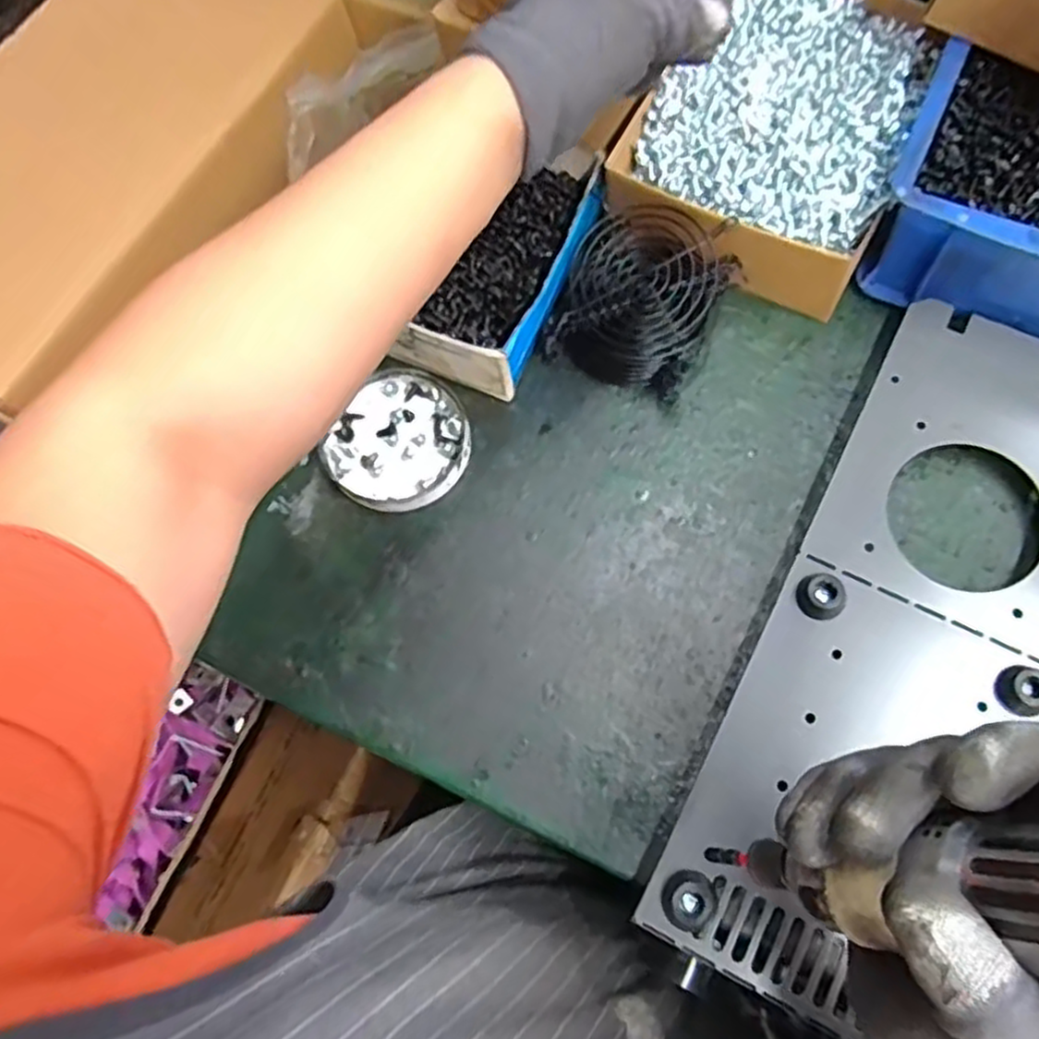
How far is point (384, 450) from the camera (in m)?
0.432
